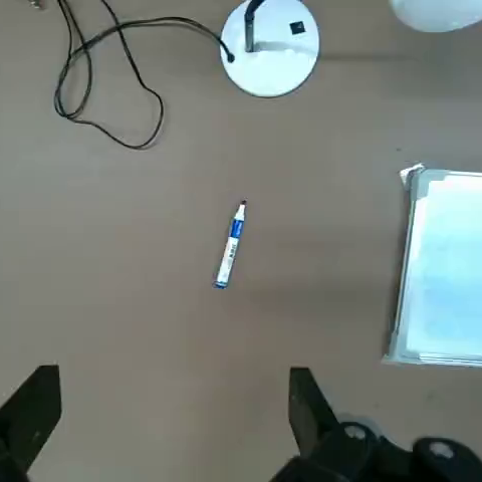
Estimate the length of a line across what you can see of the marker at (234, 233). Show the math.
Actual size: about 13.7 cm
Opposite edges: (220, 287), (244, 200)
Size in the image = sqrt((244 - 220)^2 + (287 - 200)^2) = 90 px
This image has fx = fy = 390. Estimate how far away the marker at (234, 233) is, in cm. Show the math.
Depth = focal length * actual size / size in the image = 390 * 13.7 / 90 = 59.4 cm
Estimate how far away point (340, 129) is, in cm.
56.9
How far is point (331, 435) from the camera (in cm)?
9.5
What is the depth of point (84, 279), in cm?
61.4
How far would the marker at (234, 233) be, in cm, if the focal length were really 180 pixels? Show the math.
Depth = focal length * actual size / size in the image = 180 * 13.7 / 90 = 27.4 cm
